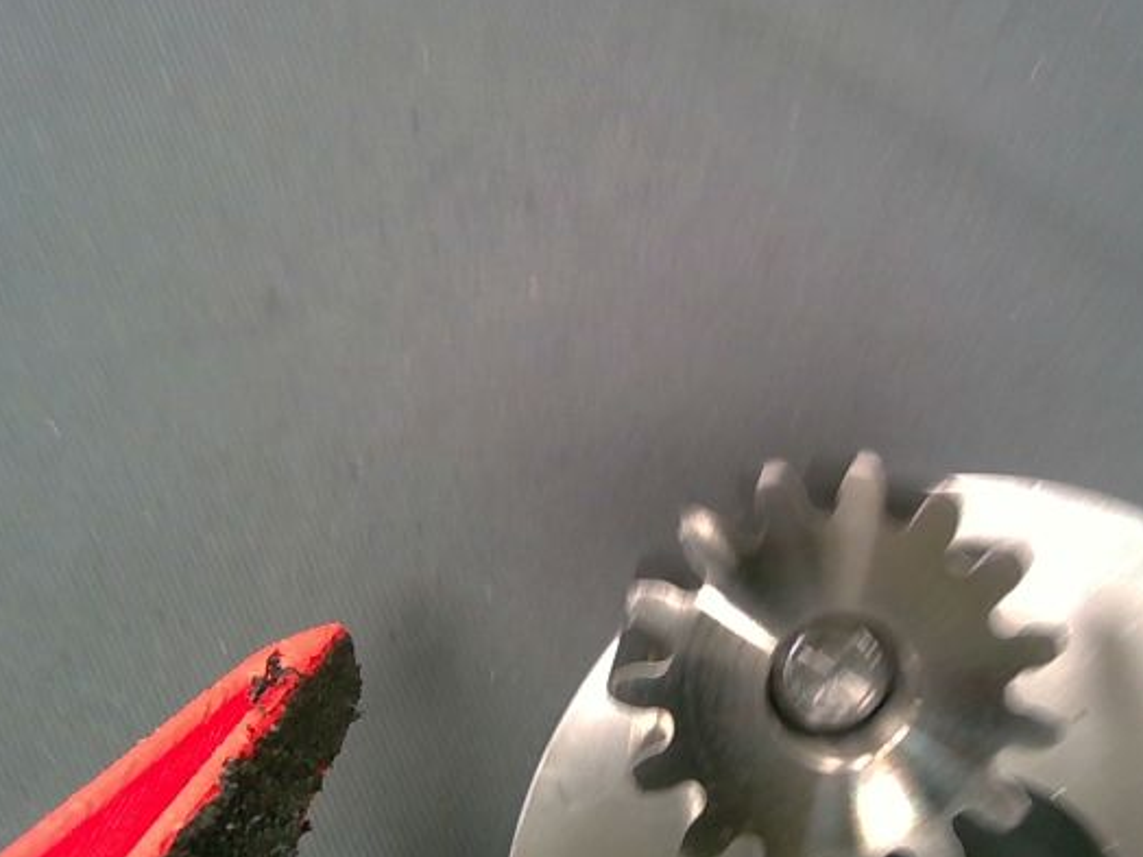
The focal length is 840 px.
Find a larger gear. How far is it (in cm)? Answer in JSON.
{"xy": [829, 674], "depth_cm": 8.9}
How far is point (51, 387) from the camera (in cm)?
11.9
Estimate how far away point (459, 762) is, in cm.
12.1
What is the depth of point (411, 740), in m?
0.121
